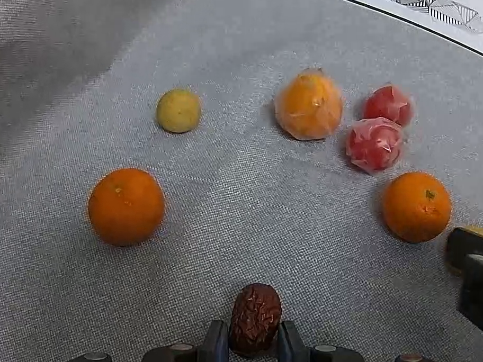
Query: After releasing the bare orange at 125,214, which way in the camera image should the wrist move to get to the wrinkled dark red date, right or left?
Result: Right.
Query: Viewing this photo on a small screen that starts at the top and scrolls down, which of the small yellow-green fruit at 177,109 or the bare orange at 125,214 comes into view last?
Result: The bare orange.
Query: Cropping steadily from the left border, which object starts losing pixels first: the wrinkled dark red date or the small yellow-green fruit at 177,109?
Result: The small yellow-green fruit.
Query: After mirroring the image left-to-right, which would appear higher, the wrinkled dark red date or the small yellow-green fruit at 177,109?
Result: The small yellow-green fruit.
